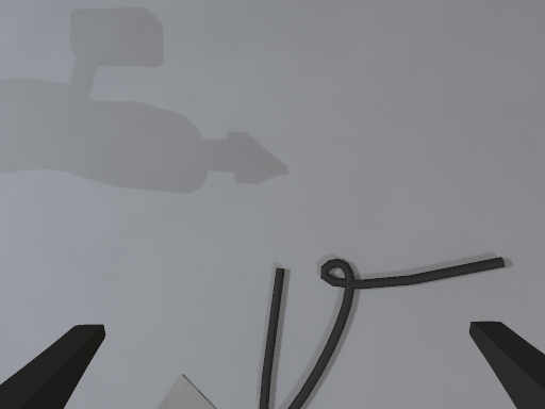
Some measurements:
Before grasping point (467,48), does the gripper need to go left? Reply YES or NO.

NO

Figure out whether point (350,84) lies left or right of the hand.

right

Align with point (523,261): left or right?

right

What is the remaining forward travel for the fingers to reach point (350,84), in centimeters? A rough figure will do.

16

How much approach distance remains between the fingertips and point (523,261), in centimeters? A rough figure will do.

9

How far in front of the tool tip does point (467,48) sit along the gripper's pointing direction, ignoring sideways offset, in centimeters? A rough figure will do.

15

